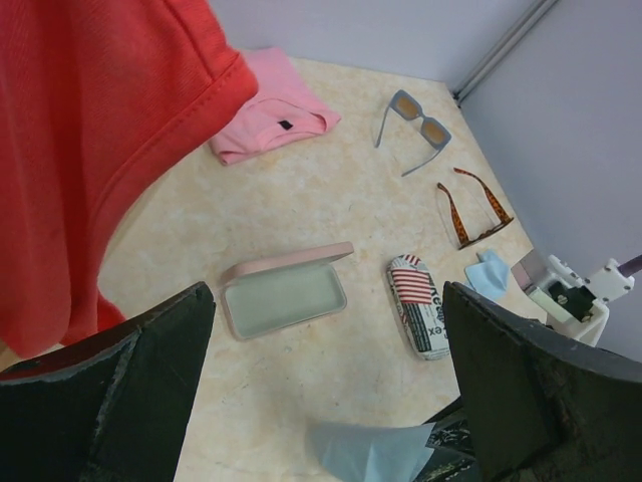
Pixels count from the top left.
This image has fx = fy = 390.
Operator: Which one is less deep in the scene, the open pink case located at (284, 294) or the brown sunglasses located at (462, 232)?
Options: the brown sunglasses | the open pink case
Robot: the open pink case
Operator: Judge whether the light blue cloth located at (371, 452) lies more than 16 cm away from the camera.
Options: No | Yes
Robot: Yes
Operator: Say how far the brown sunglasses located at (462, 232) is from the surface at (182, 217).
Options: 30.8 cm | 47.2 cm | 20.1 cm | 13.2 cm
Robot: 47.2 cm
Operator: Given the grey-blue sunglasses located at (435, 131) and the surface at (96, 391), return the one farther from the camera.
Options: the surface at (96, 391) | the grey-blue sunglasses located at (435, 131)
Robot: the grey-blue sunglasses located at (435, 131)
Operator: Estimate how far the open pink case located at (284, 294) lies from the surface at (383, 246) in the physical scene.
Options: 41.3 cm | 19.7 cm
Robot: 19.7 cm
Operator: Determine whether the flag-patterned case located at (419, 306) or the surface at (555, 216) is closer to the camera.
Options: the flag-patterned case located at (419, 306) | the surface at (555, 216)
Robot: the flag-patterned case located at (419, 306)
Operator: Say how far the flag-patterned case located at (419, 306) is from the light blue cloth located at (371, 452).
Options: 53.1 cm | 25.3 cm
Robot: 25.3 cm
Operator: Is the surface at (406, 149) farther from the camera than the surface at (246, 243)?
Options: No | Yes
Robot: Yes
